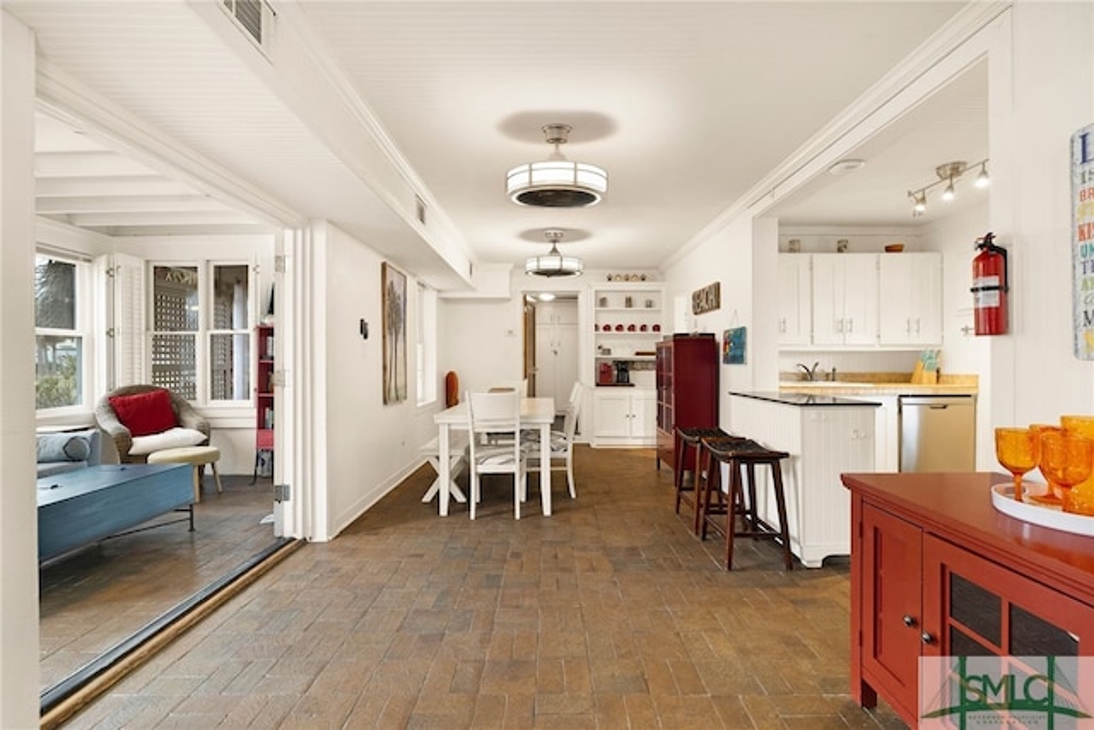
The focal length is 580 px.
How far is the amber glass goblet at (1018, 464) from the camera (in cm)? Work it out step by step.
Edges: (1015, 426), (1019, 501)
Physical span ~ 19.3 cm
Span in the image = sqrt((1019 - 1015)**2 + (501 - 426)**2) = 75 px
Depth = focal length * physical span / span in the image = 580 * 19.3 / 75 = 149.3 cm
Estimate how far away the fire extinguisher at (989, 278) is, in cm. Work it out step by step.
Edges: (990, 233), (989, 336)
Physical span ~ 39.0 cm
Span in the image = sqrt((990 - 989)**2 + (336 - 233)**2) = 103 px
Depth = focal length * physical span / span in the image = 580 * 39.0 / 103 = 219.6 cm
